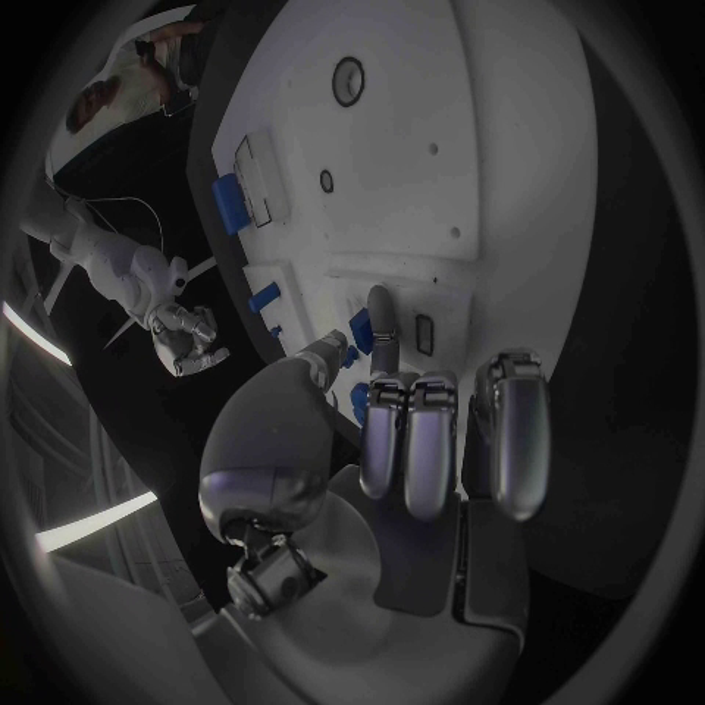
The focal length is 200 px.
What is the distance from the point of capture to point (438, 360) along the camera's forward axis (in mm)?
120

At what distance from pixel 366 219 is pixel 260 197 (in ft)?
0.368

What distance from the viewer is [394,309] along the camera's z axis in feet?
0.410

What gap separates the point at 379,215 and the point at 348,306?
0.229 ft

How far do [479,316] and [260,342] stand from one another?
59.9 centimetres

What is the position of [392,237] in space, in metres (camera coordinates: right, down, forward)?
(0.020, -0.050, 0.099)

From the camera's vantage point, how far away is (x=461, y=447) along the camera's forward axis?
15.5cm

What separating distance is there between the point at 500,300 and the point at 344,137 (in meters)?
0.105

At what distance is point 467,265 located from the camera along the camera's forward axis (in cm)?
8.6

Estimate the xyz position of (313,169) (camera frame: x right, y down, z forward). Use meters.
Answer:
(-0.028, -0.096, 0.108)

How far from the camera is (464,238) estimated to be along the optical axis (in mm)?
74

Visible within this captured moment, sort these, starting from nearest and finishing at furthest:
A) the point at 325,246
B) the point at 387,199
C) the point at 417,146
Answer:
1. the point at 417,146
2. the point at 387,199
3. the point at 325,246

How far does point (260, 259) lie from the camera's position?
0.255 meters

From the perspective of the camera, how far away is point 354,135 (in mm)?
80

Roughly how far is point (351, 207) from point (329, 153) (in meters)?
0.031

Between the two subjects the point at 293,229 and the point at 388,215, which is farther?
the point at 293,229

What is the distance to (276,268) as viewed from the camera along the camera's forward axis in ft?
0.673

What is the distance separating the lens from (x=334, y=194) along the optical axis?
10.9cm

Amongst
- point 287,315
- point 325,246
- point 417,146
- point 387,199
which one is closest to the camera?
point 417,146

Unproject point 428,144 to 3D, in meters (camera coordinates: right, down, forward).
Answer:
(0.030, -0.070, 0.062)

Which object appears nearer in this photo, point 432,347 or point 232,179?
point 432,347

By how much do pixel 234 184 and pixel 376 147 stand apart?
0.675 feet

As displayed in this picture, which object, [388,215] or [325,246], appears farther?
[325,246]
